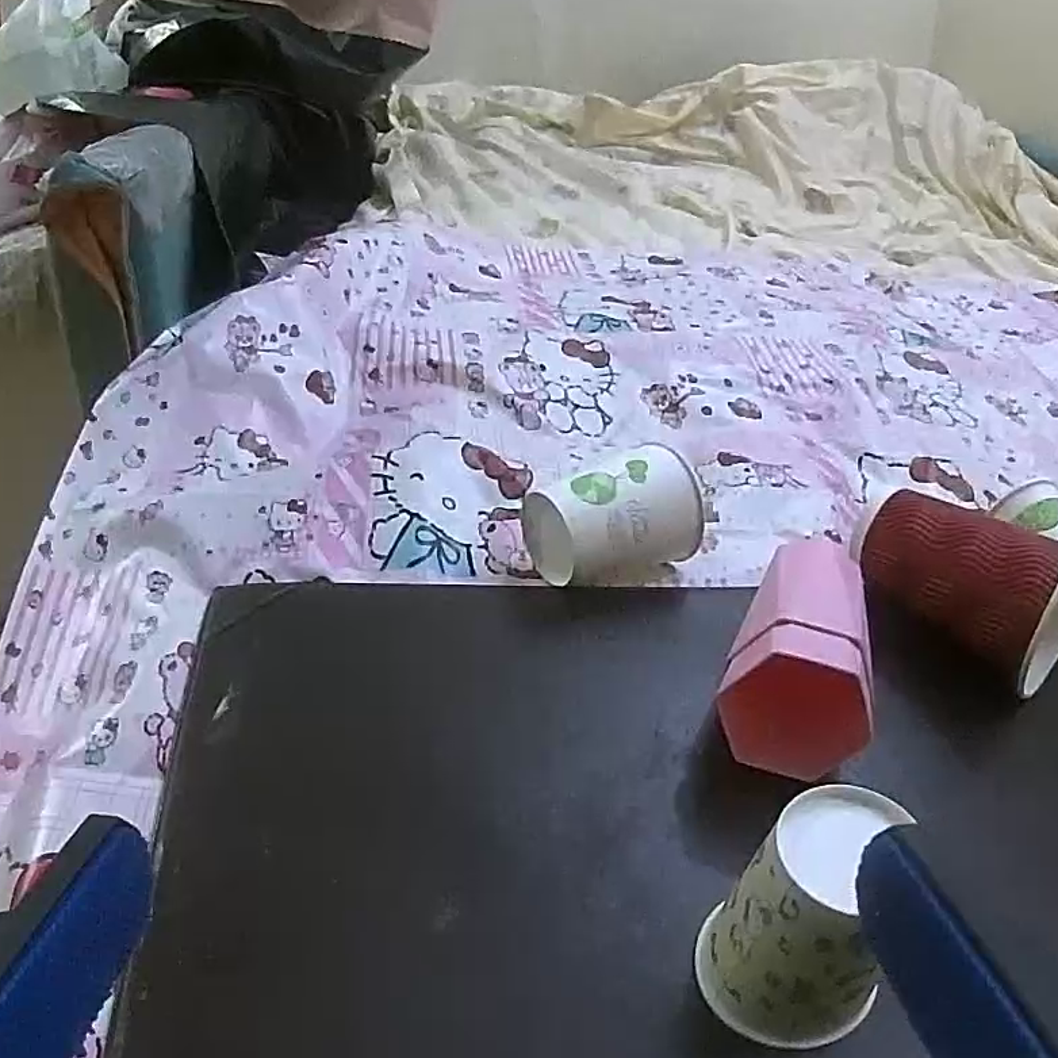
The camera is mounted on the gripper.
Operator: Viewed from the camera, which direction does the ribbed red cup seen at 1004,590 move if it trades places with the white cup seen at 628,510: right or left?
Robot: left
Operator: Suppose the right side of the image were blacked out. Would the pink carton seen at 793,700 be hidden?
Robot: yes
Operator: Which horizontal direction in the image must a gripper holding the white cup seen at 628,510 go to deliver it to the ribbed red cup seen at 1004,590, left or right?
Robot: right
